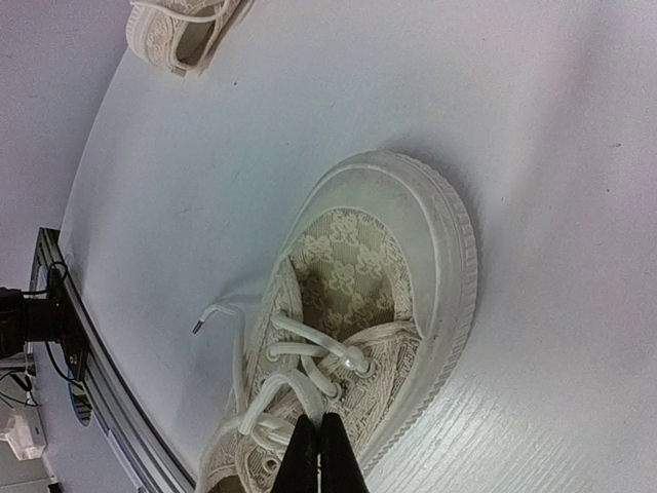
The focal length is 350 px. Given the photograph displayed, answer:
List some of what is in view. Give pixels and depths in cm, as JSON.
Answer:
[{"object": "crossed lacing", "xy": [307, 353], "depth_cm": 14.7}]

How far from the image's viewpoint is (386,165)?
0.466ft

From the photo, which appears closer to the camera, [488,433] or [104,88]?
[488,433]

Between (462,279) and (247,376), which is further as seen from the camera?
(247,376)

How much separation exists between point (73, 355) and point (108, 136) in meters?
0.307

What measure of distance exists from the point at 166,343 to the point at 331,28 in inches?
11.66

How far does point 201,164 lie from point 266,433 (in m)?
0.224

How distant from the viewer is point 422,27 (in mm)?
189

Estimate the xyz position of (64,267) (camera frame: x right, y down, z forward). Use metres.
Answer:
(-0.407, 0.032, 0.459)

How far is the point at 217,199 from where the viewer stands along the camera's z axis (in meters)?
0.270

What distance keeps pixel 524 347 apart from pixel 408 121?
0.447ft

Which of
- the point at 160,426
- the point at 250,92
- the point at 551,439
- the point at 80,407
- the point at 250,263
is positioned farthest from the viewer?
the point at 80,407

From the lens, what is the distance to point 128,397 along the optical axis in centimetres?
32.5

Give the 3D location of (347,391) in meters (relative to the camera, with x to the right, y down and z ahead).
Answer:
(0.011, 0.060, 0.139)

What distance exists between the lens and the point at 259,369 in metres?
0.158

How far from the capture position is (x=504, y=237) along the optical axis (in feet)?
0.515

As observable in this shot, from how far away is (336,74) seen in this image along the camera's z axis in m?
0.220

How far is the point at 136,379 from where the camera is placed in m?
0.322
